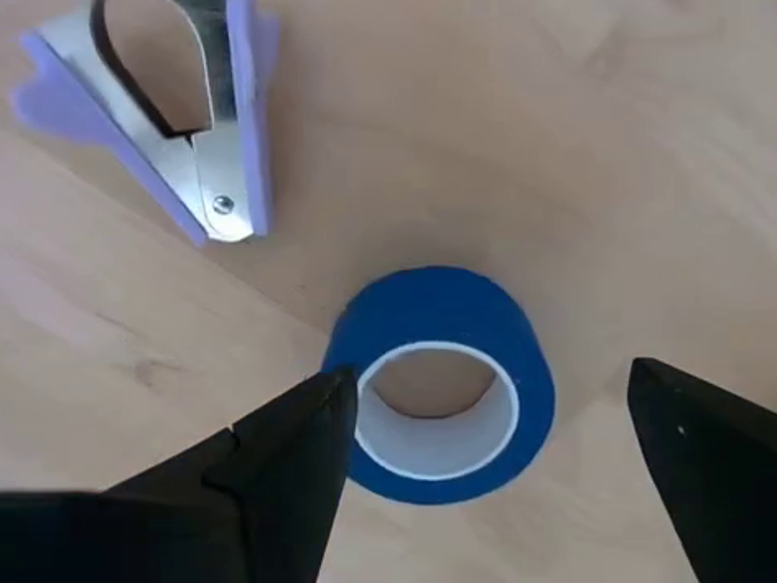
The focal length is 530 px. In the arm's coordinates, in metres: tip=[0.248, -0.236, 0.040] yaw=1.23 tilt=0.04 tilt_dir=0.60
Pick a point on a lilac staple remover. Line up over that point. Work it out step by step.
Lilac staple remover: pixel (221, 172)
Spot straight below the gripper: (482, 338)
Error right in the image ~ -0.059 m
Error up in the image ~ 0.037 m
Image right, in the arm's axes = (cos(yaw), sin(yaw)) = (cos(1.23), sin(1.23)) = (0.334, 0.942)
Image up, in the arm's axes = (-sin(yaw), cos(yaw)) = (-0.942, 0.334)
Move = error right * image right + error up * image up = -0.059 * (0.334, 0.942) + 0.037 * (-0.942, 0.334) = (-0.055, -0.043) m
Target = tip + move = (0.248, -0.236) + (-0.055, -0.043) = (0.193, -0.279) m
Distance to move = sqrt((-0.055)**2 + (-0.043)**2) = 0.070 m
Already lined up (within 0.02 m)? 0.070 >= 0.02, so no
